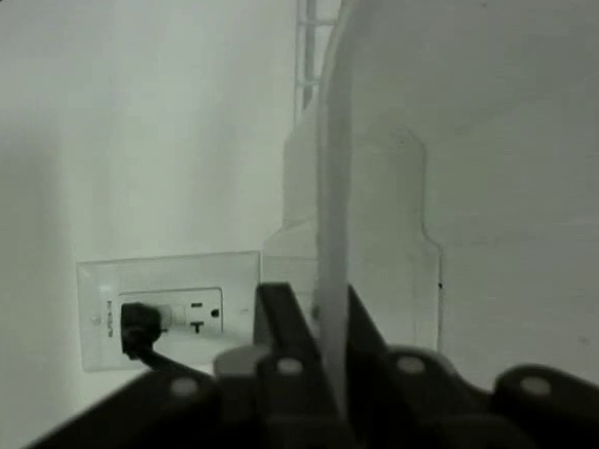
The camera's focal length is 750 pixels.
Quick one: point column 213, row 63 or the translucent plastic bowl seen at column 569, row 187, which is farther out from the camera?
Point column 213, row 63, by depth.
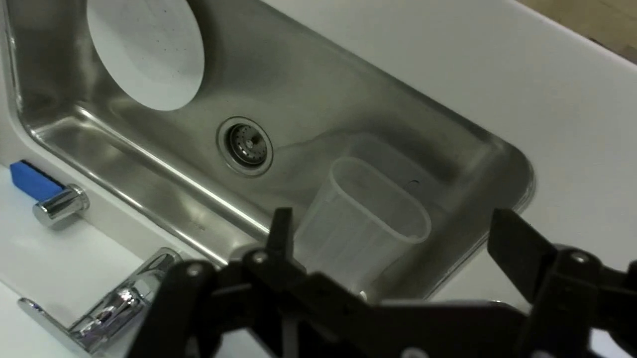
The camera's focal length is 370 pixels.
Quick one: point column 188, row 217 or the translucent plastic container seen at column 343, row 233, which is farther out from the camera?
Point column 188, row 217, by depth.
